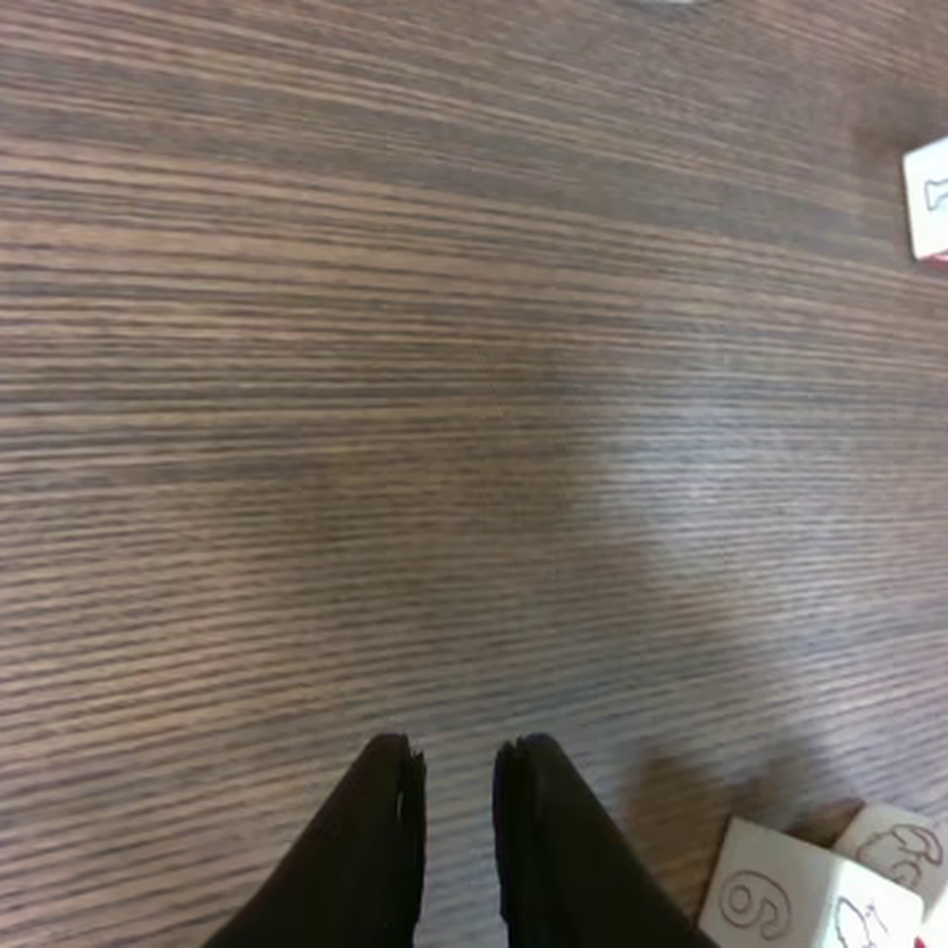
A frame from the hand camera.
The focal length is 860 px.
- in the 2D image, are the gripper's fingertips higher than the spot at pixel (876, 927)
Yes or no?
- Yes
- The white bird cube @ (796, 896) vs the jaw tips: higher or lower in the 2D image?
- Lower
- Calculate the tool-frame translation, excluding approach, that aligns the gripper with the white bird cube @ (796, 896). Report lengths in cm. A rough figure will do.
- Right: 6 cm, then down: 8 cm
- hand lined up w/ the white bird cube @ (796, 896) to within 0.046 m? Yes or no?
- No
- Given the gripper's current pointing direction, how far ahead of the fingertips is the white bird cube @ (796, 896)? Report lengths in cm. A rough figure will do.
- Roughly 4 cm
